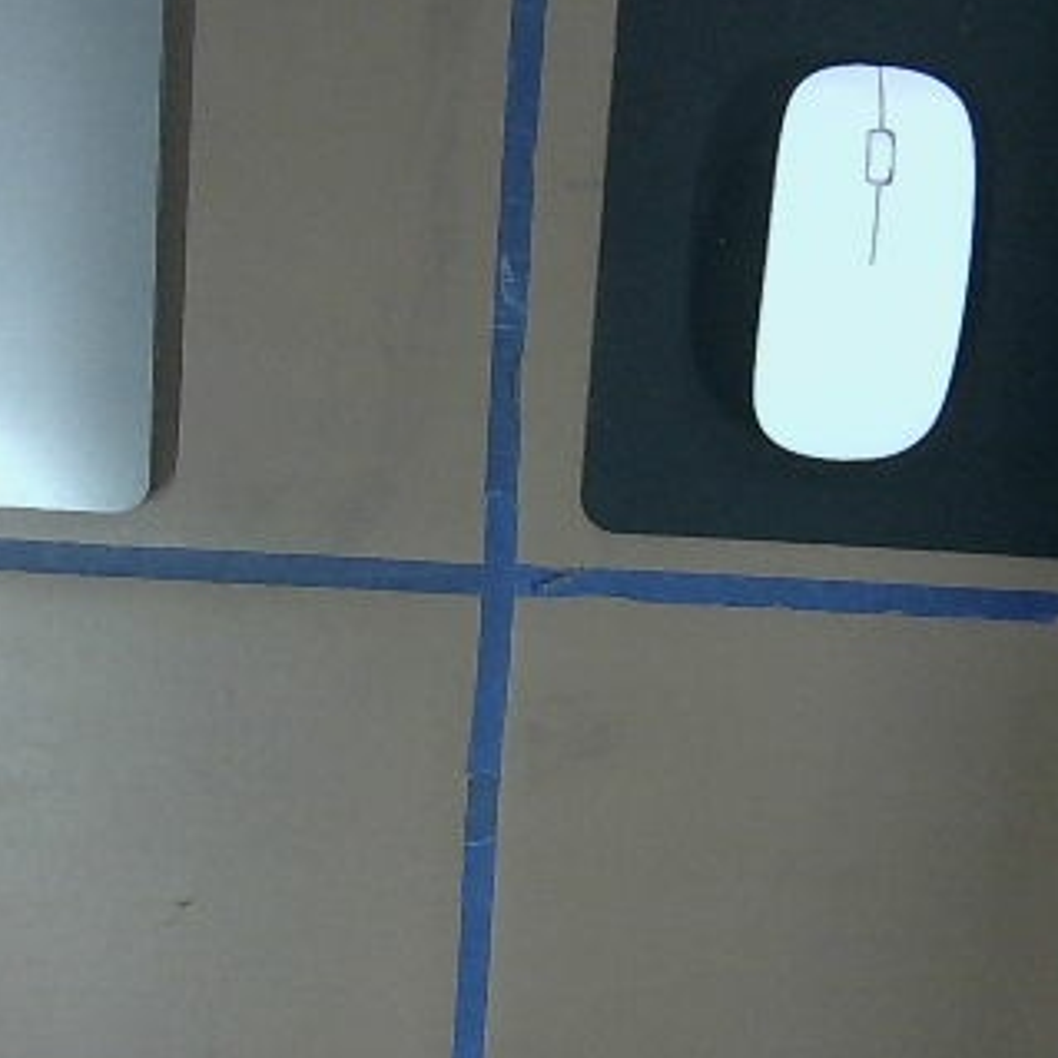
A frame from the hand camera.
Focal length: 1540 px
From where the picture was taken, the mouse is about 44 centimeters away.
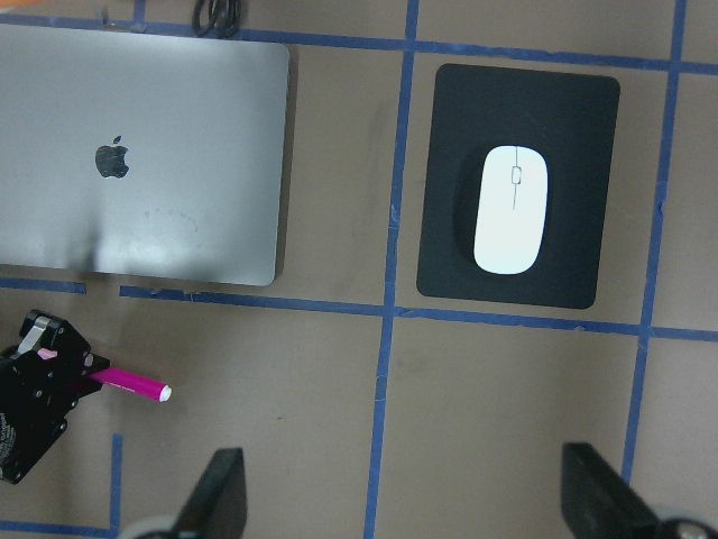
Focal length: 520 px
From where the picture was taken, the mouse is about 45 centimeters away.
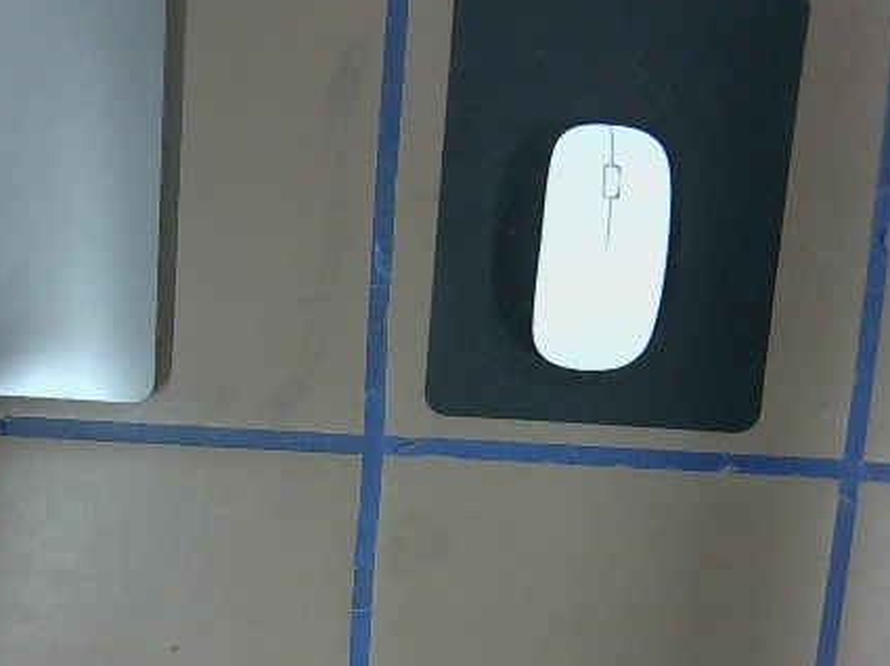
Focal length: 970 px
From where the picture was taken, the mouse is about 44 centimeters away.
